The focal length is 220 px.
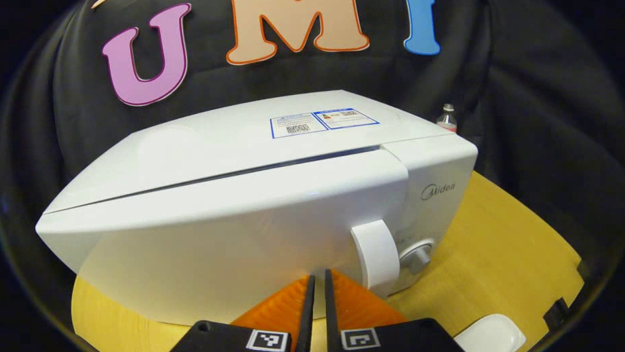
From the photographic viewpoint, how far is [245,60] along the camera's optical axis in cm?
40.6

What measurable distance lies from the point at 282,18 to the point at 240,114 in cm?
34.3

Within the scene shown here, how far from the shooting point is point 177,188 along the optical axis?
0.105 metres

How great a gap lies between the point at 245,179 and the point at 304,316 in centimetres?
8.5

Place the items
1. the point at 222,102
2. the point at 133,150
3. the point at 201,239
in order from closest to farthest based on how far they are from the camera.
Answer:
the point at 201,239
the point at 133,150
the point at 222,102

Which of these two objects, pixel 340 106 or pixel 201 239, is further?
pixel 340 106

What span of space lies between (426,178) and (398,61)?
0.518 metres

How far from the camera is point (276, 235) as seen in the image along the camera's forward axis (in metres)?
0.109

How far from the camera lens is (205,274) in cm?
11.6

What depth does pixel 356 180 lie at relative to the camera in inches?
4.17

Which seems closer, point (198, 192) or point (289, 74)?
point (198, 192)

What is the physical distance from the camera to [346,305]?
0.311ft

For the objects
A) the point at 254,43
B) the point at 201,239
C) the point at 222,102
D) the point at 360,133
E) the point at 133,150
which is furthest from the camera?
the point at 222,102

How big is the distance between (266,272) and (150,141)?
0.205 m

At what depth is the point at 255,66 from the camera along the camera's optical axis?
16.57 inches

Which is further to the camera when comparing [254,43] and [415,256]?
[254,43]

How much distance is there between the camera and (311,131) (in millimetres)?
157

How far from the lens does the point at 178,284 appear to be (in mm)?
120

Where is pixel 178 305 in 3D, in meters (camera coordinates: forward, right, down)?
(0.140, -0.126, 0.138)

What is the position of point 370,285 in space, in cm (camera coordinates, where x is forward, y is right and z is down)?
(11.0, 3.4, 7.3)

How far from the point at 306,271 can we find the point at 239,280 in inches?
1.84

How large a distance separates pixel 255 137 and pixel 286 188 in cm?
7.6

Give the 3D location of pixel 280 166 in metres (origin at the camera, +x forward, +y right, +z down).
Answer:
(0.118, -0.018, -0.006)
